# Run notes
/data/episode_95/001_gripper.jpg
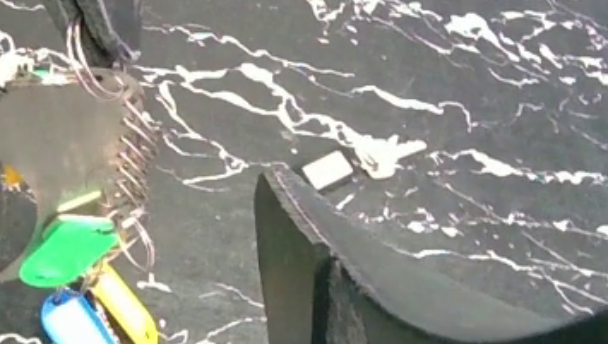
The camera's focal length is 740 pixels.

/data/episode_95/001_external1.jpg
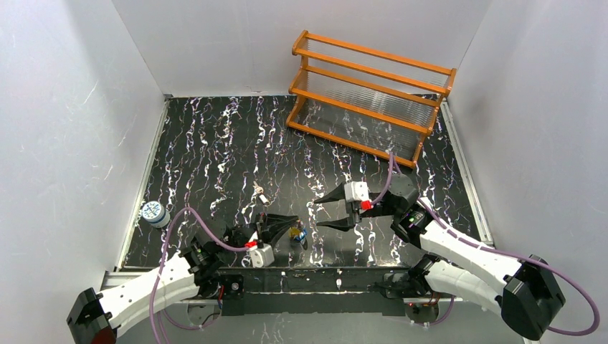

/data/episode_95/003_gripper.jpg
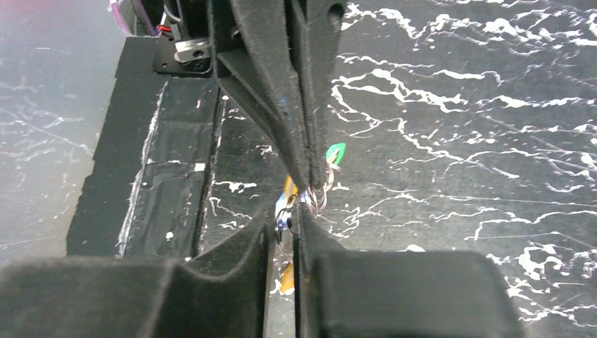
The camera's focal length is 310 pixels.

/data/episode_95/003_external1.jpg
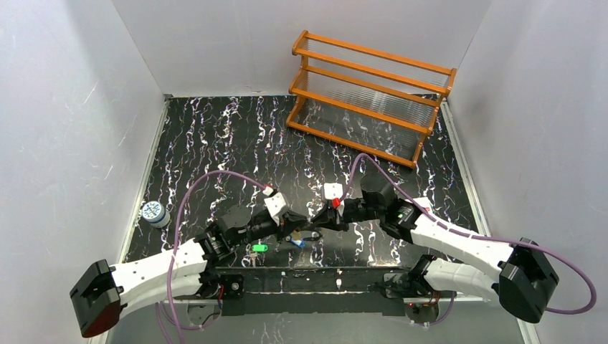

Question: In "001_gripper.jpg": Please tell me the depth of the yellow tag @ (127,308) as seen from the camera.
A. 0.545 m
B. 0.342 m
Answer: B

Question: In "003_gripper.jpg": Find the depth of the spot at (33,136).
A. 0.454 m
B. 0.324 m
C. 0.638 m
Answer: B

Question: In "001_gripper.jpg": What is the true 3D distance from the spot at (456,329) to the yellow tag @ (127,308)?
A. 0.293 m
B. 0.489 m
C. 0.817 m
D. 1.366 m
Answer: A

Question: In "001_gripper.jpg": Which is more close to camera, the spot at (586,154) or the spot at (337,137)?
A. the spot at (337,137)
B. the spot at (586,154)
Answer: A

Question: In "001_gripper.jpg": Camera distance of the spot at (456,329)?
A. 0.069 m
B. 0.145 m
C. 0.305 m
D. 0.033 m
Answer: A

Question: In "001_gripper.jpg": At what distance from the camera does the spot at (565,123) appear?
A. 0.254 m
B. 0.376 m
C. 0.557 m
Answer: C

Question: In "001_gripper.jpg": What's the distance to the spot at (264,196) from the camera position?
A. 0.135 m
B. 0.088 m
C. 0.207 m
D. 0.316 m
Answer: A

